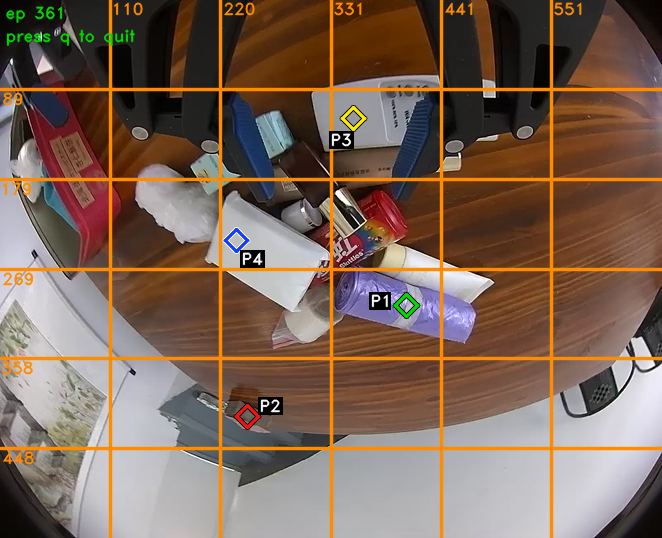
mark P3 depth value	0.12 metres
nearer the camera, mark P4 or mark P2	mark P4
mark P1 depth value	0.16 metres
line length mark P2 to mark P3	0.57 metres
